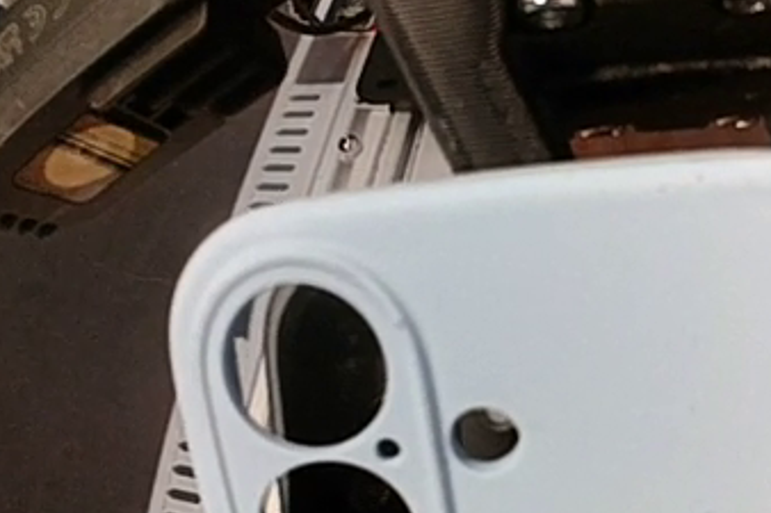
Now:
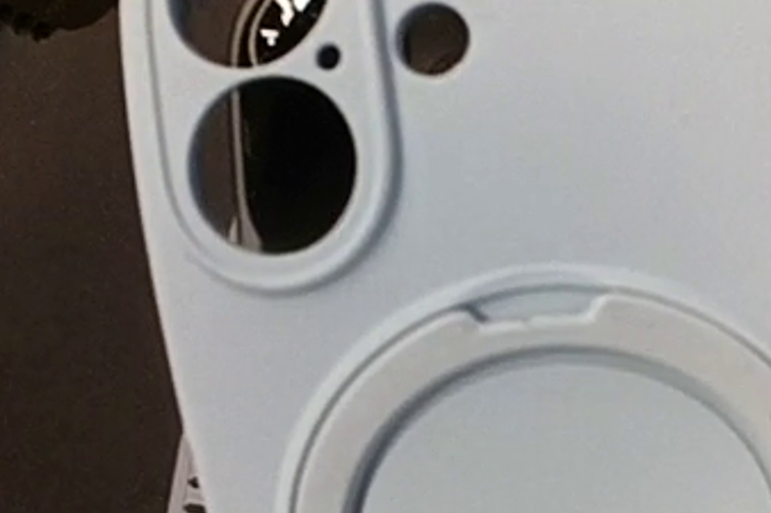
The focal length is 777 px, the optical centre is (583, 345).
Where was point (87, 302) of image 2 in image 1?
[62, 350]
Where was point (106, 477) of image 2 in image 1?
out of view
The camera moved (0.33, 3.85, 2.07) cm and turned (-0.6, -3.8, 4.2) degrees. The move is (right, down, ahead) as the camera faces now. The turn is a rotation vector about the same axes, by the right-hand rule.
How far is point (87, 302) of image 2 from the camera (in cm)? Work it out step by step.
Same point in image 1: (62, 350)
Lens distortion: too large to triangulate
Estimated depth: about 32.5 cm
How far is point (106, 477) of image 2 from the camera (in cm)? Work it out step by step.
Same point in image 1: out of view, so can't triangulate
Estimated depth: about 29.2 cm
